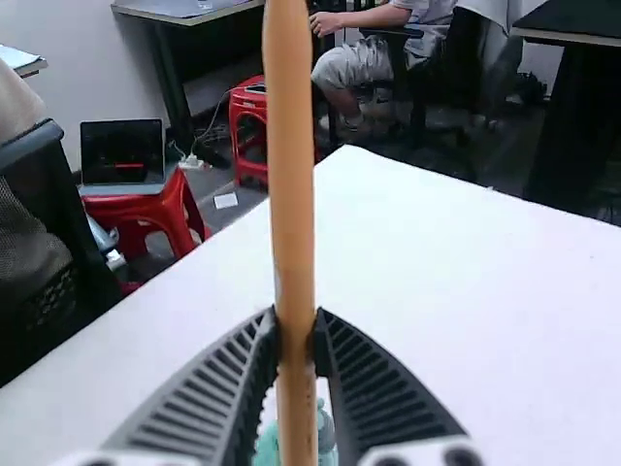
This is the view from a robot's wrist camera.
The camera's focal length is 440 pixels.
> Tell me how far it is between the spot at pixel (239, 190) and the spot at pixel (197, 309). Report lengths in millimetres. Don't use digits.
One thousand seven hundred ninety-one millimetres.
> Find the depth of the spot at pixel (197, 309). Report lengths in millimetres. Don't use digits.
Five hundred fifty-four millimetres.
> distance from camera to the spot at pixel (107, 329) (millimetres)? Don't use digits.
Five hundred forty-one millimetres.
